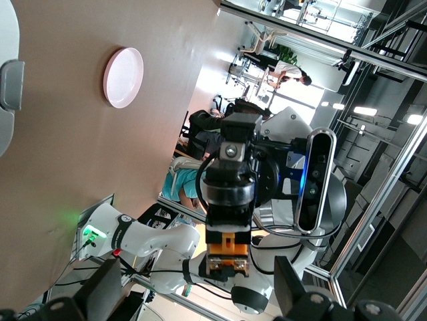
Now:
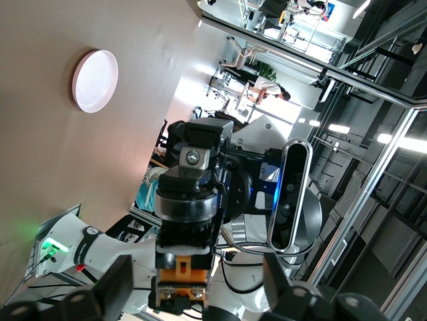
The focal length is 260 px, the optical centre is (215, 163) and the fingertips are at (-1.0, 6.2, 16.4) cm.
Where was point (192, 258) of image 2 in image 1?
[236, 234]
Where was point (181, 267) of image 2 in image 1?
[226, 242]
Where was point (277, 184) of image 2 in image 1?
[303, 171]
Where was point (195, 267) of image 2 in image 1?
[238, 242]
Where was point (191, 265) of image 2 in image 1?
[234, 240]
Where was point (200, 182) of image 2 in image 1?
[240, 172]
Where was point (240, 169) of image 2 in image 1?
[268, 158]
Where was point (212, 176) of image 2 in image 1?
[247, 166]
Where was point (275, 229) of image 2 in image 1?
[302, 212]
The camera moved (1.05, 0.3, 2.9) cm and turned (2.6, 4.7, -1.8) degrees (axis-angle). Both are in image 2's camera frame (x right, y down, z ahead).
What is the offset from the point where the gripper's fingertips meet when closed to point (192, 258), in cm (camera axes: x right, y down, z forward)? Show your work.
In image 1: (236, 234)
Lens distortion: small
With the camera's turn undone = (236, 234) rotated by (-2.6, -4.7, 1.8) degrees = (212, 247)
Parallax in x = 212 - 192 = 20 px
Pixels from centre = 212 - 215 = -3 px
Depth = (focal length * move right - pixels from centre * move ahead) / parallax = (260 * 1.05 - (-3) * 2.9) / 20 = (273 - (-8.7)) / 20 = 281.7 / 20 = 14.1 cm
Right of the camera = (x - centre x) * depth / focal length = (192 - 215) * 14.1 / 260 = -1.2 cm
Down from the camera = (y - centre y) * depth / focal length = (258 - 163) * 14.1 / 260 = 5.2 cm
From the fingertips = (right, down, depth) - fingertips = (-1.2, 5.2, 14.1) - (-1.0, 6.2, 16.4) = (-0.2, -1.0, -2.3) cm
If I closed now, would that point be between the fingertips? maybe
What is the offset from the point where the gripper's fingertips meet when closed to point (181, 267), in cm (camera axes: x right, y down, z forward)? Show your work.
In image 1: (226, 242)
Lens distortion: small
With the camera's turn undone = (226, 242) rotated by (-2.6, -4.7, 1.8) degrees = (202, 255)
Parallax in x = 202 - 181 = 21 px
Pixels from centre = 202 - 215 = -13 px
Depth = (focal length * move right - pixels from centre * move ahead) / parallax = (260 * 1.05 - (-13) * 2.9) / 21 = (273 - (-37.7)) / 21 = 310.7 / 21 = 14.8 cm
Right of the camera = (x - centre x) * depth / focal length = (181 - 215) * 14.8 / 260 = -1.9 cm
Down from the camera = (y - centre y) * depth / focal length = (267 - 163) * 14.8 / 260 = 5.9 cm
From the fingertips = (right, down, depth) - fingertips = (-1.9, 5.9, 14.8) - (-1.0, 6.2, 16.4) = (-0.9, -0.3, -1.6) cm
If I closed now, would that point be between the fingertips? yes
